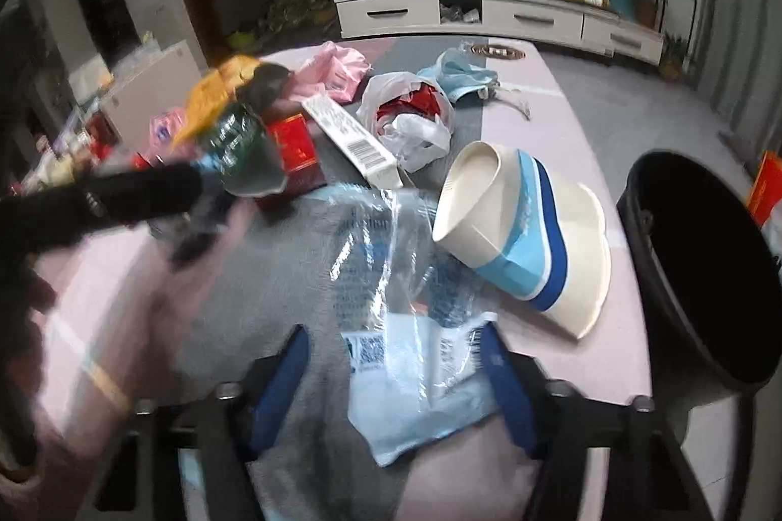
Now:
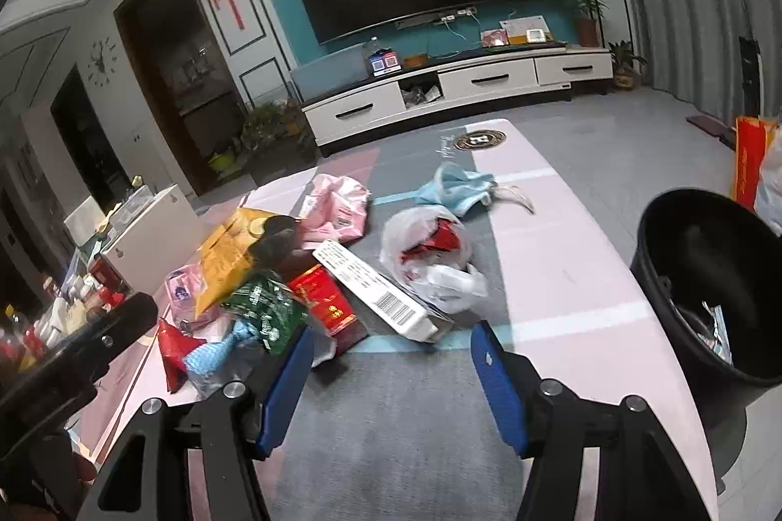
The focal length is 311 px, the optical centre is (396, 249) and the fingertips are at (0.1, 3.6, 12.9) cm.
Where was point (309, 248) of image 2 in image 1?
[296, 100]
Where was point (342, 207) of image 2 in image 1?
[339, 71]
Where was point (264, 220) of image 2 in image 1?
[256, 65]
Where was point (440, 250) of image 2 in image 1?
[417, 111]
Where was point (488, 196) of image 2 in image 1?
[486, 90]
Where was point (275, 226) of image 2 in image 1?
[267, 74]
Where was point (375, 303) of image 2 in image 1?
[348, 146]
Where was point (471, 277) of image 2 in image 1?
[435, 126]
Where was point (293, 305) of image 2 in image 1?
[256, 133]
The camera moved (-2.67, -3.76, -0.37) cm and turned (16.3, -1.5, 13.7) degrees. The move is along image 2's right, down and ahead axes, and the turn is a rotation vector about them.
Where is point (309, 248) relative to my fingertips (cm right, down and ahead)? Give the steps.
Same point in image 1: (296, 100)
Lens distortion: too large to triangulate
Depth: about 29.6 cm
Right of the camera = (x - centre x) * depth / focal length = (309 - 396) * 29.6 / 311 = -8.3 cm
Down from the camera = (y - centre y) * depth / focal length = (248 - 249) * 29.6 / 311 = -0.1 cm
Offset = (right, down, depth) - fingertips = (-8.3, -0.1, 29.6) - (0.1, 3.6, 12.9) = (-8.4, -3.7, 16.7) cm
If I closed now, would that point be between the fingertips? no
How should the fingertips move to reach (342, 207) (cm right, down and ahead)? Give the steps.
Same point in image 1: (339, 71)
Lens distortion: too large to triangulate
Depth: about 33.6 cm
Right of the camera: about -5.9 cm
Down from the camera: about -4.7 cm
Offset = (right, down, depth) - fingertips = (-5.9, -4.7, 33.6) - (0.1, 3.6, 12.9) = (-6.0, -8.3, 20.7) cm
If I closed now, would that point be between the fingertips? no
